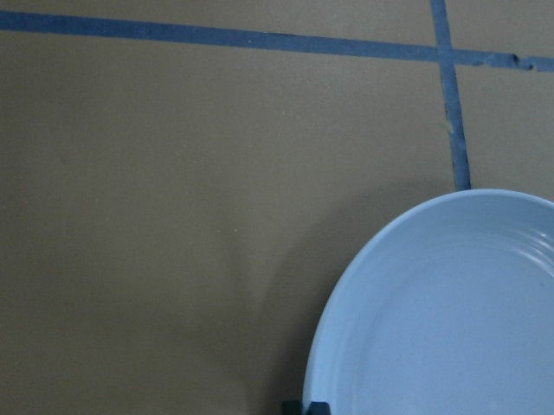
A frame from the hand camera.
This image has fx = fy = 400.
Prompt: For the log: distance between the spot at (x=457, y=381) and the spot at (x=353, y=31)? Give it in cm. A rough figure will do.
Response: 19 cm.

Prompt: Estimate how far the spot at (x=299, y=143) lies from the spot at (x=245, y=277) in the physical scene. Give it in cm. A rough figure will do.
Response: 7 cm.

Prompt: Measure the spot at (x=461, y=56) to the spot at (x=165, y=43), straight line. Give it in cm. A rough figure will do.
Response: 17 cm.

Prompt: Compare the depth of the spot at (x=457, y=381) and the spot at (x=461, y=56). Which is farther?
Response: The spot at (x=461, y=56).

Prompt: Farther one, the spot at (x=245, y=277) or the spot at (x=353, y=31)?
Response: The spot at (x=353, y=31).

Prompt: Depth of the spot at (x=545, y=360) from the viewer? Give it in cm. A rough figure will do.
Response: 21 cm.

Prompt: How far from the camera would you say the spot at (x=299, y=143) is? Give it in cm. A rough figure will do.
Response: 20 cm.

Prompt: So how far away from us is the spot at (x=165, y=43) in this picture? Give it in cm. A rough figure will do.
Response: 20 cm.

